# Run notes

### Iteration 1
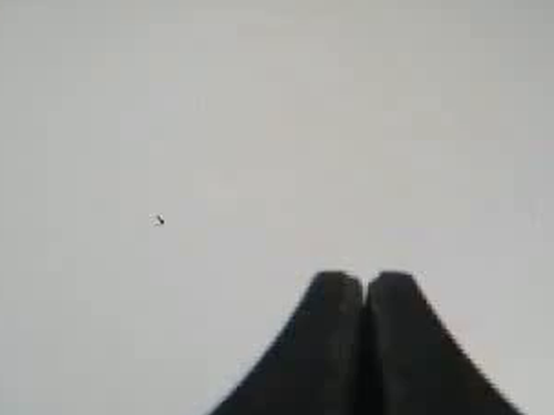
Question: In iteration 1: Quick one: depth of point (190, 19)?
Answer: ~58.2 centimeters


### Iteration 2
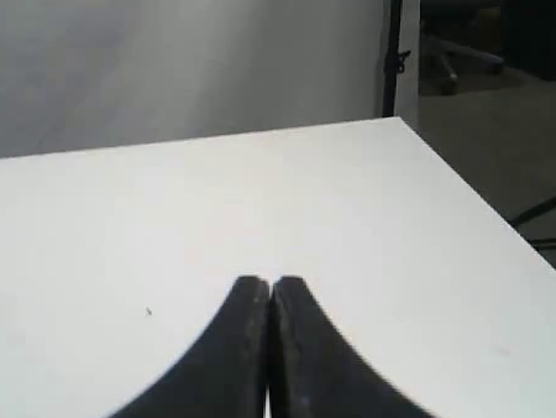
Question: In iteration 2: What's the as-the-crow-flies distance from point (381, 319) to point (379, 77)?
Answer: ~89.9 centimeters


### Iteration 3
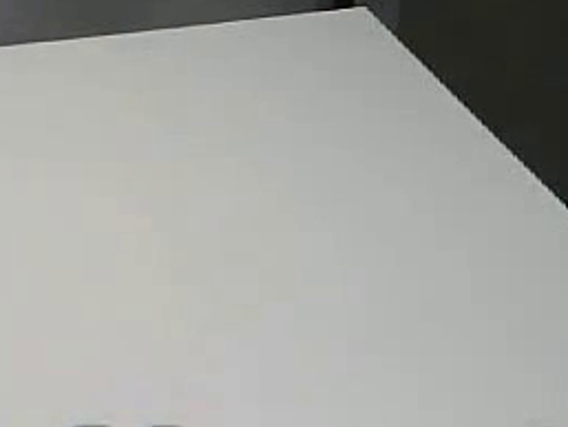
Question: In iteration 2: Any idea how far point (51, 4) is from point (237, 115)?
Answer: ~36.9 centimeters

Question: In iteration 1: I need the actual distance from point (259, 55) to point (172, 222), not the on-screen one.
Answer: ~15.5 centimeters

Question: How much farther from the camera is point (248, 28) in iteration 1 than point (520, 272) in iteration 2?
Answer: 11.1 centimeters

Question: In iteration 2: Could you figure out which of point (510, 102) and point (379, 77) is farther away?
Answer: point (510, 102)

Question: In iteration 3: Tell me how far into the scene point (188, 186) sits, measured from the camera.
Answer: ~51.4 centimeters

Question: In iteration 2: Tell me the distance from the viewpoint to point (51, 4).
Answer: ~95.0 centimeters

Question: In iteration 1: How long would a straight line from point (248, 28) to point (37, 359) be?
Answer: ~27.3 centimeters

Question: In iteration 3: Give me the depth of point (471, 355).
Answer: ~42.0 centimeters

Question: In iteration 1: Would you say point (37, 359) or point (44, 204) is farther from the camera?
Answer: point (44, 204)

